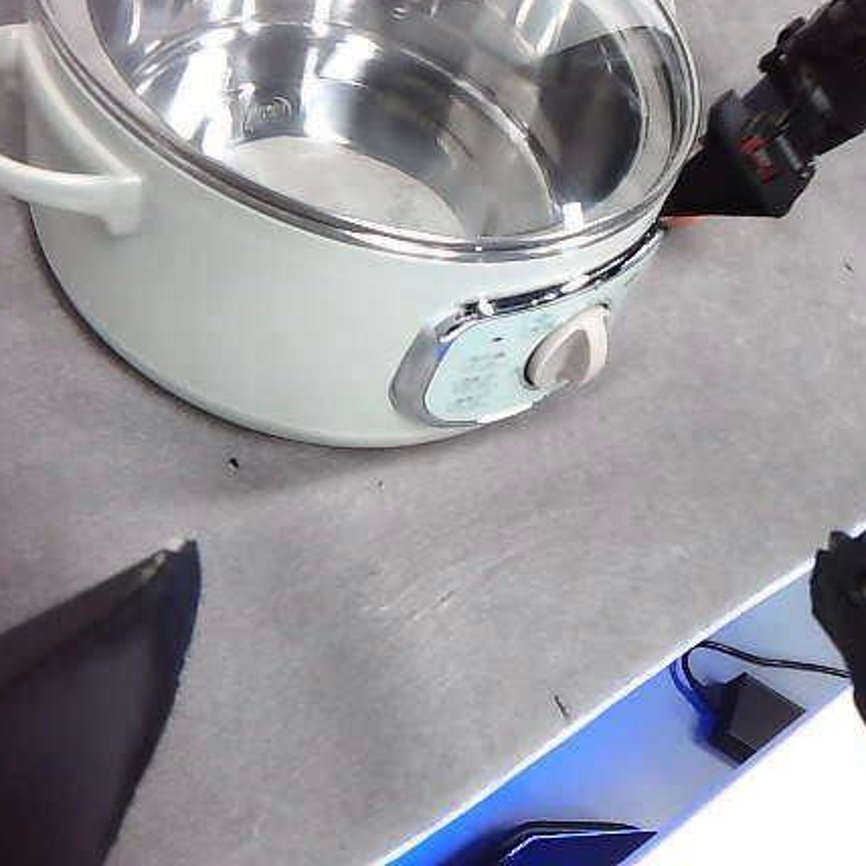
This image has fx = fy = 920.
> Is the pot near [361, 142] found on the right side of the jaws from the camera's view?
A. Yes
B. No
B
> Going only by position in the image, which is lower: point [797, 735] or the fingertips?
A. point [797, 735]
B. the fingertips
A
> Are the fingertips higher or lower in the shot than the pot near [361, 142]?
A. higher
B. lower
B
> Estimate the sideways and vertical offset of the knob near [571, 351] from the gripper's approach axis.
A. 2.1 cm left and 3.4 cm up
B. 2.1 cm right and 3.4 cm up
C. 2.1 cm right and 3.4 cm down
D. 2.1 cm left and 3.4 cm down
C
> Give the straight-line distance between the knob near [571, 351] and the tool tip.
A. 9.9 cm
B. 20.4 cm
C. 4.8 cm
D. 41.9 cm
B
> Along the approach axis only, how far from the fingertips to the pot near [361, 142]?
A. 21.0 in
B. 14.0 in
B
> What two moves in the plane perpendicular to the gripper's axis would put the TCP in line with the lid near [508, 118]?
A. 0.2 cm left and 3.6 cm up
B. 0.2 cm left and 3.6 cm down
A
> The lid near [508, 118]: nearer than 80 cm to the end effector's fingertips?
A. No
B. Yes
B
